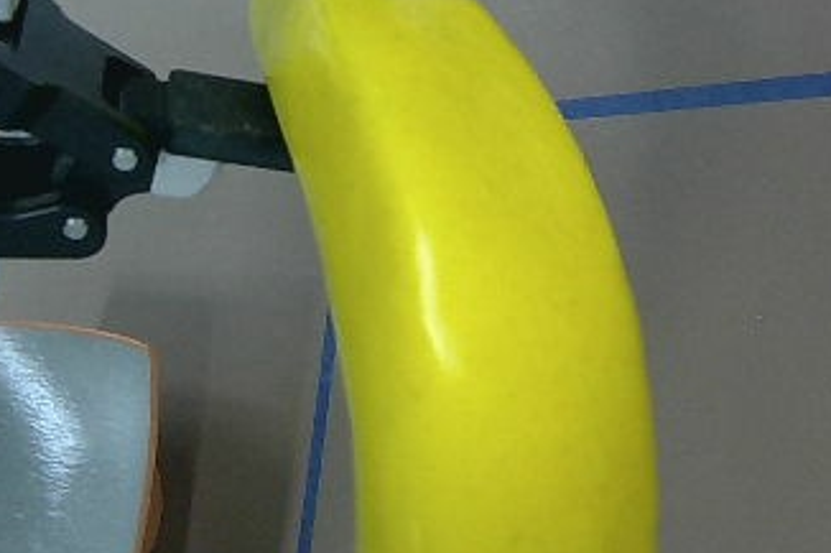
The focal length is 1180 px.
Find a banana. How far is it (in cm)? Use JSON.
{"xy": [477, 279], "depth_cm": 14.7}
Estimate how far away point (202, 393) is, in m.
0.707
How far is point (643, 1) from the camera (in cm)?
54.9
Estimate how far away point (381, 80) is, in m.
0.169
